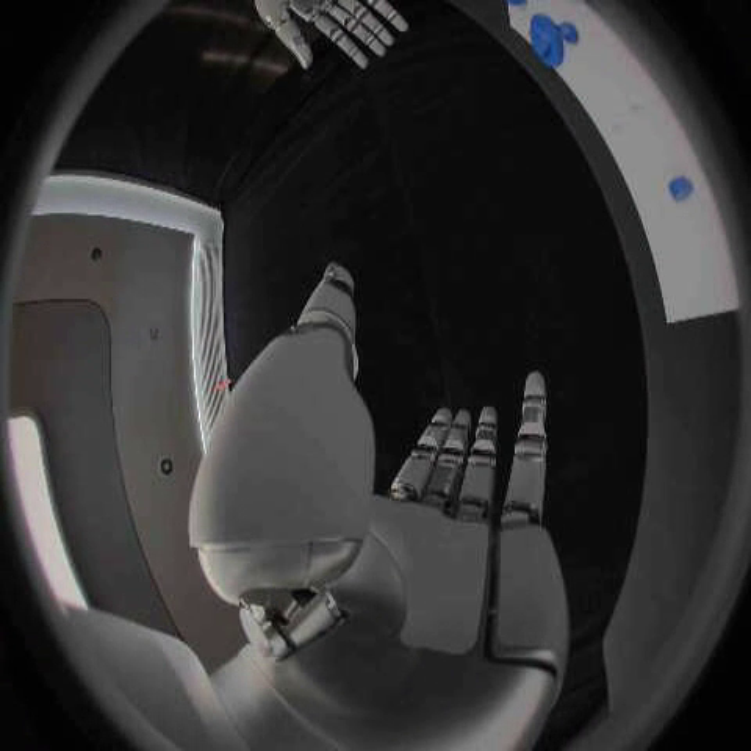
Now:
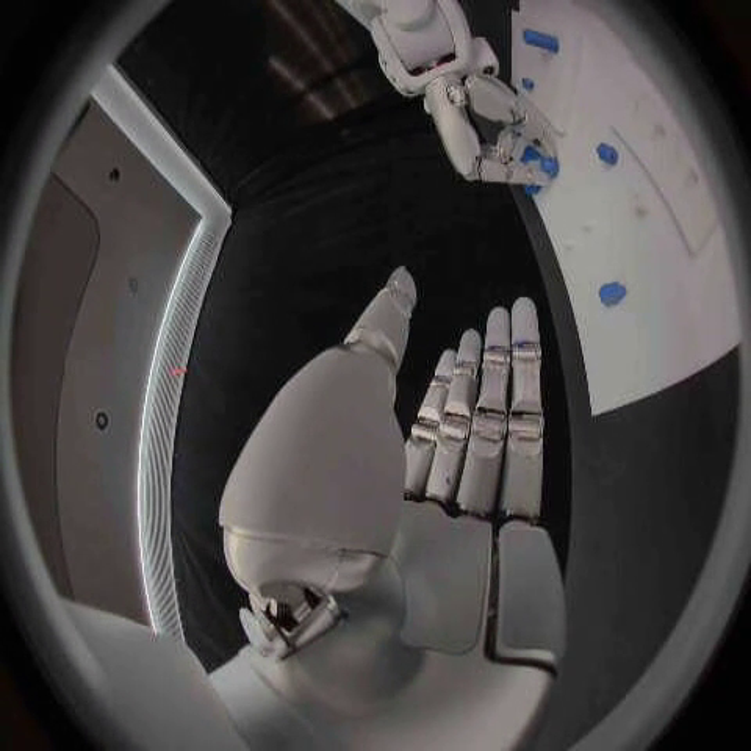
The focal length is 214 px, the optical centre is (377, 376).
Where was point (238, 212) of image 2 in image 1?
[227, 208]
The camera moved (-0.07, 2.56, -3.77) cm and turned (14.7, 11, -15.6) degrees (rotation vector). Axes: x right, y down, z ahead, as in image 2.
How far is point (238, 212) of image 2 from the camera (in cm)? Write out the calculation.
In image 1: (227, 208)
Lens distortion: too large to triangulate
Depth by eye: about 134.5 cm
